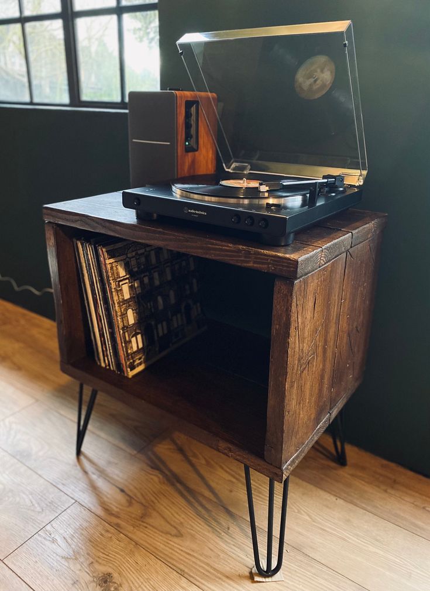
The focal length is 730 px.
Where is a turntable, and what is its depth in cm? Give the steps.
Position in the image: (259, 132)
Endpoints: (138, 217), (355, 56)
Size in the image = √((355 - 138)² + (217 - 56)²) = 270 px
Real size ≈ 57.0 cm
Distance = focal length × real size / size in the image = 730 × 57.0 / 270 = 154.1 cm
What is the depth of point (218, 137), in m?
1.766
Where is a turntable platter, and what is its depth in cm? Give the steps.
Position in the image: (236, 191)
Endpoints: (171, 184), (307, 198)
Size in the image = √((307 - 171)² + (198 - 184)²) = 137 px
Real size ≈ 26.7 cm
Distance = focal length × real size / size in the image = 730 × 26.7 / 137 = 142.3 cm
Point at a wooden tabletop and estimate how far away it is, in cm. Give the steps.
Position in the image: (218, 243)
Endpoints: (43, 215), (378, 229)
Size in the image = √((378 - 43)² + (229 - 215)²) = 335 px
Real size ≈ 64.6 cm
Distance = focal length × real size / size in the image = 730 × 64.6 / 335 = 140.8 cm
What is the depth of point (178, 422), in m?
1.526
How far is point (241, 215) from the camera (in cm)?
130.3
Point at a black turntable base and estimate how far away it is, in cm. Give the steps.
Position in the image: (246, 202)
Endpoints: (122, 200), (356, 202)
Size in the image = √((356 - 122)² + (202 - 200)²) = 234 px
Real size ≈ 44.6 cm
Distance = focal length × real size / size in the image = 730 × 44.6 / 234 = 139.1 cm
